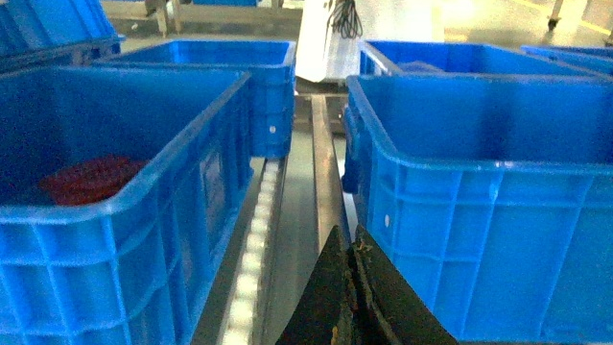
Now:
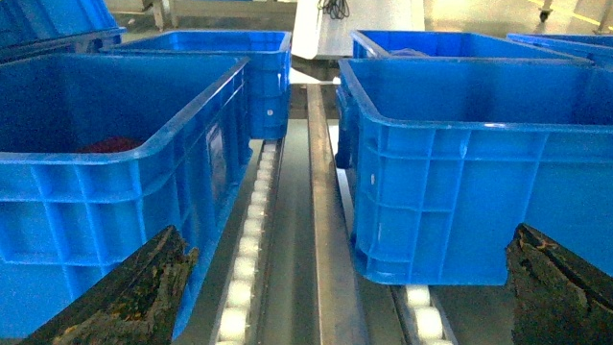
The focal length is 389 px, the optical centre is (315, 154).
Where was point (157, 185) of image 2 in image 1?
[137, 240]
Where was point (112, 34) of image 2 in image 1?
[110, 43]
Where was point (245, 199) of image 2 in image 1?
[244, 226]
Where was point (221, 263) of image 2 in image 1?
[216, 301]
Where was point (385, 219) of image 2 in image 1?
[401, 268]
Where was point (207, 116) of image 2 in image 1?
[202, 144]
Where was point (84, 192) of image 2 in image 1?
[46, 254]
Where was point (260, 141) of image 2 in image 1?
[262, 159]
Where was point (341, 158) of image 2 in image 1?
[348, 181]
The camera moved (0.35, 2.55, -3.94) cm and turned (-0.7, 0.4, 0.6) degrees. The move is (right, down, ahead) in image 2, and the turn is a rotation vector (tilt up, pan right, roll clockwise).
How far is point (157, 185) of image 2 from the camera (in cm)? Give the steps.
Match in image 1: (137, 240)
Lens distortion: small
Without the rotation = (137, 240) rotated by (0.7, -0.4, -0.6) degrees = (135, 237)
Parallax in y = 237 - 185 = 52 px
Pixels from centre = 237 - 154 = 83 px
Depth = (focal length · move down - pixels from centre · move ahead) / parallax = (389 · 2.55 - 83 · (-3.94)) / 52 = (991.95 - (-327.02)) / 52 = 1318.97 / 52 = 25.4 cm
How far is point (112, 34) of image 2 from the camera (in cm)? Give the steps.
Match in image 1: (110, 43)
Lens distortion: small
Without the rotation = (110, 43) rotated by (0.7, -0.4, -0.6) degrees = (105, 40)
Parallax in x = 105 - 112 = -7 px, too small to triangulate
Depth ≈ 92.8 cm
